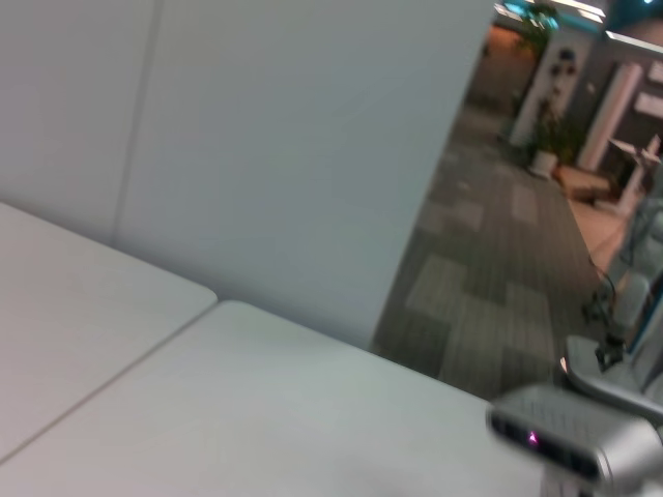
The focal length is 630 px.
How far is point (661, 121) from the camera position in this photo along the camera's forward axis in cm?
536.7

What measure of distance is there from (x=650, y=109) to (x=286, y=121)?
5.48m

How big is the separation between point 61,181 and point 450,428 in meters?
0.61

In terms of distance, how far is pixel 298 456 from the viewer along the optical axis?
22.69 inches

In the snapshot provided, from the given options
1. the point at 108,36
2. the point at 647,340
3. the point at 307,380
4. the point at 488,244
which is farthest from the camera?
the point at 488,244

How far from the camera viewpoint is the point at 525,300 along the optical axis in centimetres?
297.1

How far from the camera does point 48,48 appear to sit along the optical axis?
83.5cm

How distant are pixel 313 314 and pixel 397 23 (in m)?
0.38

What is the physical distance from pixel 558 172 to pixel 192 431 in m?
5.88

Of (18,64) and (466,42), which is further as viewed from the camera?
(18,64)

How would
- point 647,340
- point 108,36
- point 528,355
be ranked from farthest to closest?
1. point 528,355
2. point 647,340
3. point 108,36

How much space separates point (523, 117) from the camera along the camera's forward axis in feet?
19.44

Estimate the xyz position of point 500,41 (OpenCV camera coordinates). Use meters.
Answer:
(1.659, -1.979, 5.998)

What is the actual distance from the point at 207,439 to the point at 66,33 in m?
0.57

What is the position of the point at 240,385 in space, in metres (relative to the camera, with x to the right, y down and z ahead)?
(-0.086, 0.139, 0.652)

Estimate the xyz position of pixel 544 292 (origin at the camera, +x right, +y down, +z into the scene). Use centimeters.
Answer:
(108.9, 20.4, 315.0)

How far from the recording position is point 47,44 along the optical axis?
83.3cm

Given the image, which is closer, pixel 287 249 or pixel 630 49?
pixel 287 249

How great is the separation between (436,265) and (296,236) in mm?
2363

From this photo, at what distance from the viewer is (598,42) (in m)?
5.55

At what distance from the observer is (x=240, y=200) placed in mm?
823

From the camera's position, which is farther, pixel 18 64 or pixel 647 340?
pixel 647 340

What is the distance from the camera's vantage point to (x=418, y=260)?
3097mm
